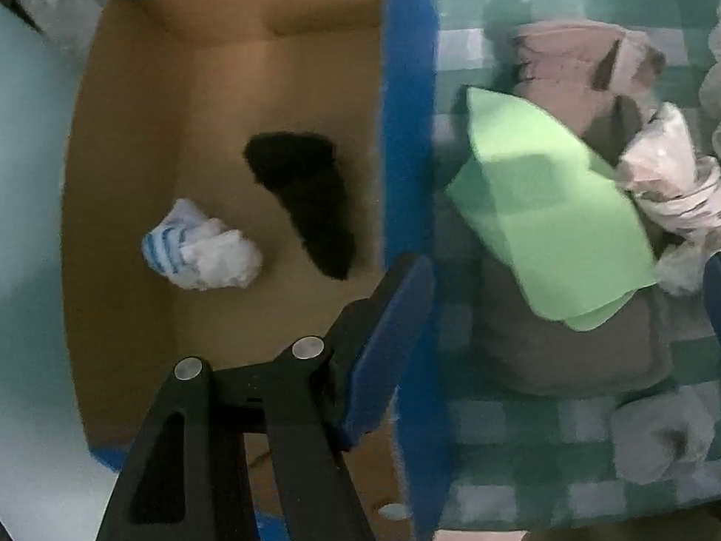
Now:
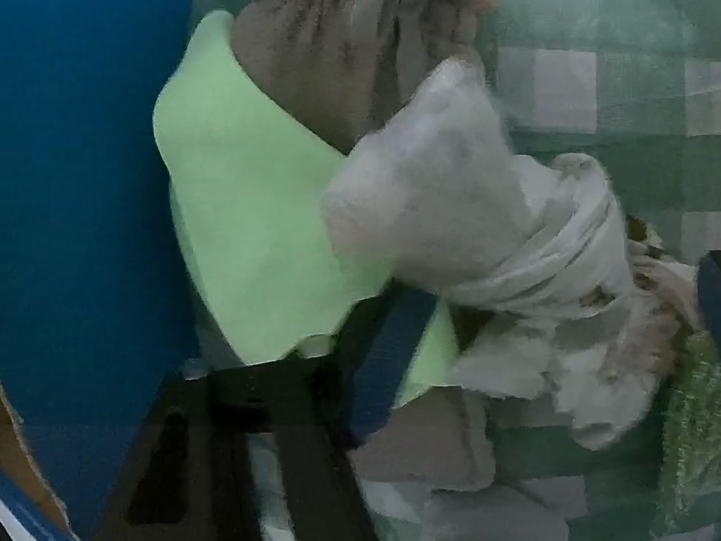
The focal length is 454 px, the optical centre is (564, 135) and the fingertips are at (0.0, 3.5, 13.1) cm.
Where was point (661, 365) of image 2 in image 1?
out of view
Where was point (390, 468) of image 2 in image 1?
[601, 370]
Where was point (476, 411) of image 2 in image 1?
[661, 309]
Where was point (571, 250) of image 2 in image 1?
[719, 183]
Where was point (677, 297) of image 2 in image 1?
out of view
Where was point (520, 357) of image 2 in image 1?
[688, 259]
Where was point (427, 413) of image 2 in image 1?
[633, 313]
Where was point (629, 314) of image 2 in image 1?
out of view
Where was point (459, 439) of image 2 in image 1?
[649, 332]
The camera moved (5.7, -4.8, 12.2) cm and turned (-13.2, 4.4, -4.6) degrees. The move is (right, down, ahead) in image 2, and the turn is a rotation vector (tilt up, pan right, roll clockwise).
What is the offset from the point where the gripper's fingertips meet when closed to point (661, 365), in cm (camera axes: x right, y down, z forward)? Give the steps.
Same point in image 1: out of view, so can't triangulate
Estimated depth ≈ 13.9 cm
Right of the camera ≈ 3.3 cm
Down from the camera ≈ 7.9 cm
Offset = (right, down, depth) − fingertips = (3.3, 7.9, 13.9) − (0.0, 3.5, 13.1) = (3.3, 4.4, 0.8) cm
Is that point where the fingertips would close? no
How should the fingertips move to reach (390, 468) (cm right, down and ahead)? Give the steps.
Same point in image 1: (601, 370)
Lens distortion: too large to triangulate
Estimated depth ≈ 12.3 cm
Right of the camera ≈ -6.3 cm
Down from the camera ≈ 12.1 cm
Offset = (right, down, depth) − fingertips = (-6.3, 12.1, 12.3) − (0.0, 3.5, 13.1) = (-6.3, 8.6, -0.8) cm
Is that point where the fingertips would close? no
